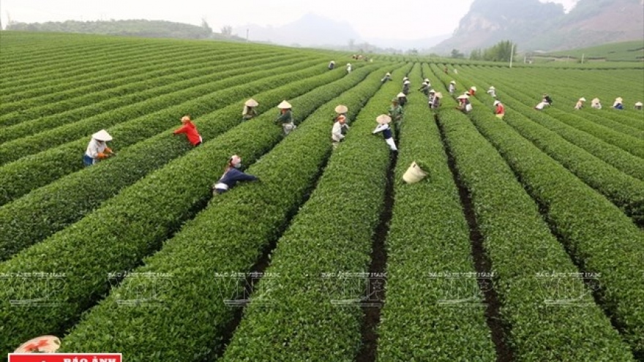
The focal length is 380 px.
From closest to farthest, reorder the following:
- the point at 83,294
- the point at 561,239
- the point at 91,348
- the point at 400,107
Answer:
the point at 91,348, the point at 83,294, the point at 561,239, the point at 400,107

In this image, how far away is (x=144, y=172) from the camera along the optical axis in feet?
43.2

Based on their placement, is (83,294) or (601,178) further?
(601,178)

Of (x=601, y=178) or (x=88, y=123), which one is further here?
(x=88, y=123)

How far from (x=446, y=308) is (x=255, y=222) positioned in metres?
4.90

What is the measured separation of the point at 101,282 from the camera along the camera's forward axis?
761 cm

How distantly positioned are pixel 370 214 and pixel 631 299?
18.9 ft

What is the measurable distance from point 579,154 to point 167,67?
108 ft

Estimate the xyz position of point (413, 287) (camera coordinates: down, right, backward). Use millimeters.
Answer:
(2083, 1789, -7441)

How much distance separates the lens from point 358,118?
20.5m

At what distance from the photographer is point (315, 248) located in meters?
8.48

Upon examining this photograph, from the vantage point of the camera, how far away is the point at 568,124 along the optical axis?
2300cm

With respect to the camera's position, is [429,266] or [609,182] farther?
[609,182]

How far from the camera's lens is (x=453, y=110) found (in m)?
24.0

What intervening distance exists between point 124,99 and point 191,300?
19.7m

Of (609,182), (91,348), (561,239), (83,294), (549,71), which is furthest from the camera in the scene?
(549,71)

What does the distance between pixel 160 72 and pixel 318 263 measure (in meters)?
29.4

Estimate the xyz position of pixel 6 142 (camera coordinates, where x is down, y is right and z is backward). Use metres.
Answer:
(-1.48, -12.29, -14.78)

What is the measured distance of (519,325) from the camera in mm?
6797

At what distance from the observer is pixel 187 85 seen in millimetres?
28109

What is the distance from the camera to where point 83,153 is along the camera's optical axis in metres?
13.9

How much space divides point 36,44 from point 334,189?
5298 cm

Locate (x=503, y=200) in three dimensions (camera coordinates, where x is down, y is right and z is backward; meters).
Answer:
(0.55, 5.27, -11.03)
